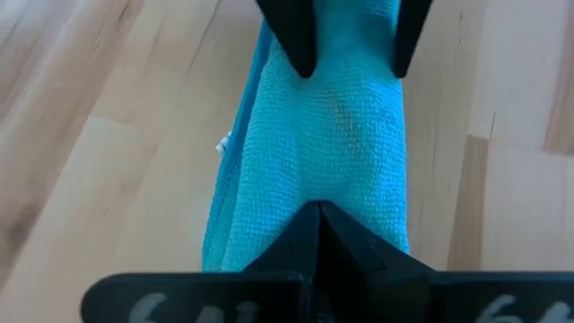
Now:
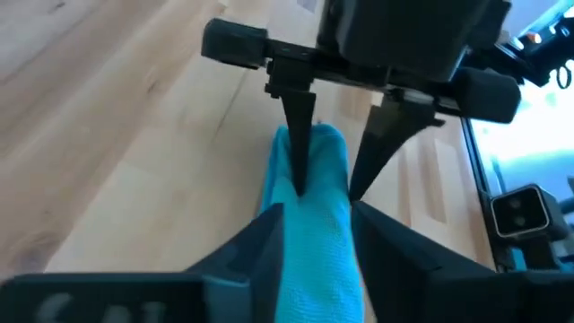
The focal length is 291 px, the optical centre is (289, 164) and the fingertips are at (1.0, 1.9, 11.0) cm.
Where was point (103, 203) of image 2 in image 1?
[75, 163]
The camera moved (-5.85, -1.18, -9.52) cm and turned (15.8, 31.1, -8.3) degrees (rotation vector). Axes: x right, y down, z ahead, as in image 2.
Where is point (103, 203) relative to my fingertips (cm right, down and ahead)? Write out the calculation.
Match in image 1: (75, 163)
Lens distortion: small
Without the rotation = (75, 163) rotated by (-15.8, -31.1, 8.3) degrees = (-435, 204)
Shift in x = -435 - 103 = -538 px
Pixels from centre = -435 - 289 = -724 px
Depth = (focal length * move right - pixels from centre * move ahead) / shift = (291 * (-5.85) - (-724) * (-9.52)) / (-538) = (-1702.35 - 6892.48) / (-538) = -8594.83 / (-538) = 16.0 cm
Right of the camera = (x - centre x) * depth / focal length = (103 - 289) * 16.0 / 291 = -10.2 cm
Down from the camera = (y - centre y) * depth / focal length = (203 - 164) * 16.0 / 291 = 2.1 cm
Offset = (right, down, depth) - fingertips = (-10.2, 2.1, 16.0) - (1.0, 1.9, 11.0) = (-11.2, 0.2, 5.0) cm
Between the fingers? no
